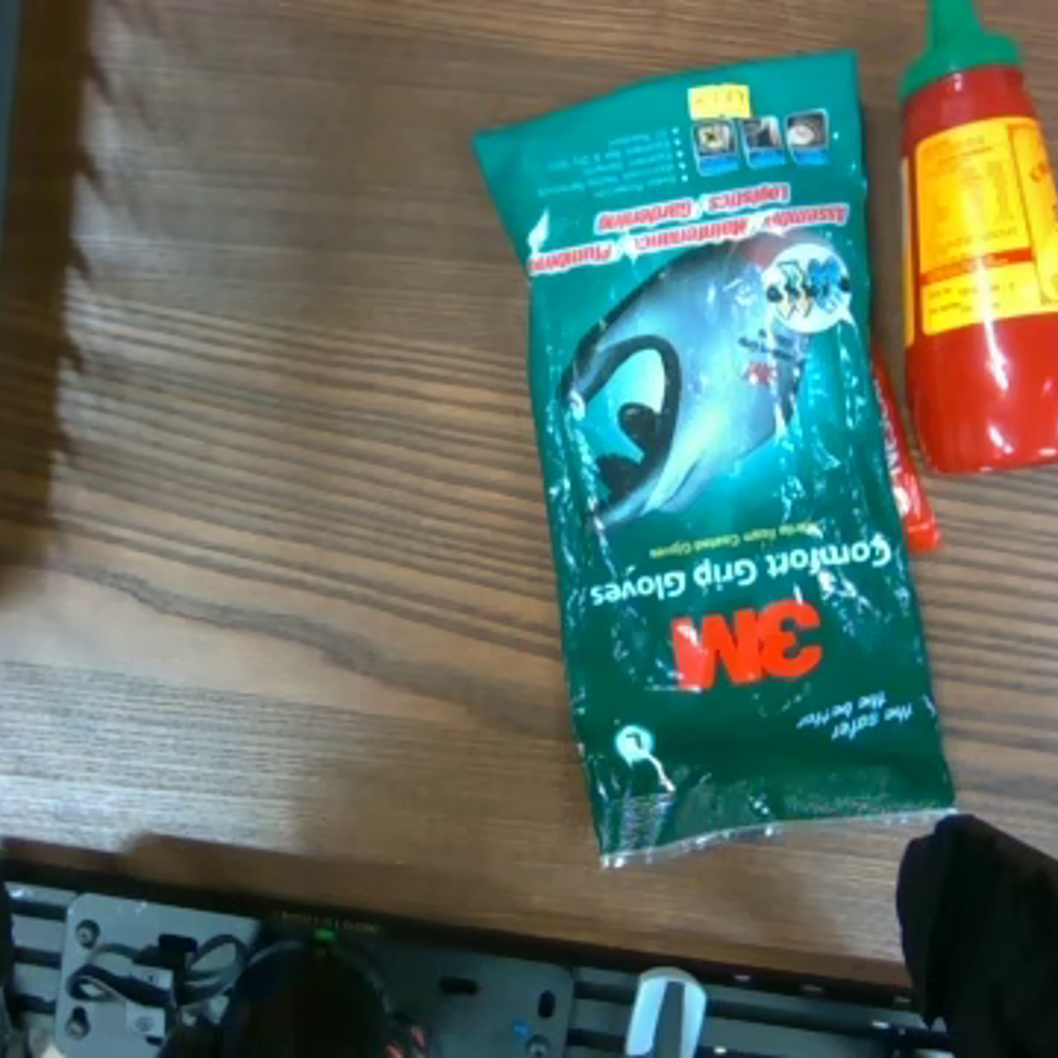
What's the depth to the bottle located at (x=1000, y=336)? around 32 centimeters
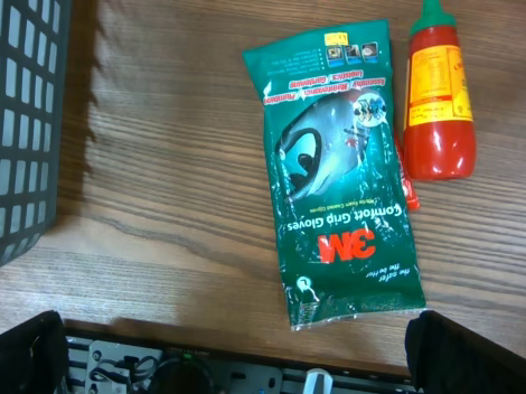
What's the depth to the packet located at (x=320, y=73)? around 34 centimeters
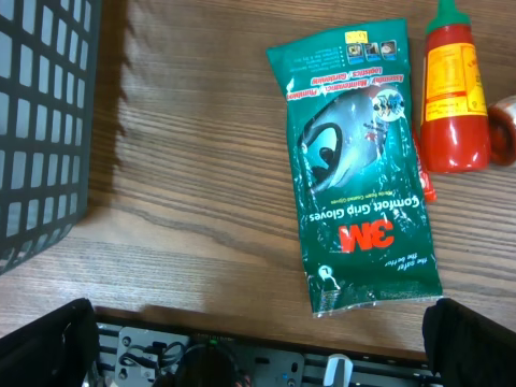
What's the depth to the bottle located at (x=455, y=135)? around 32 centimeters
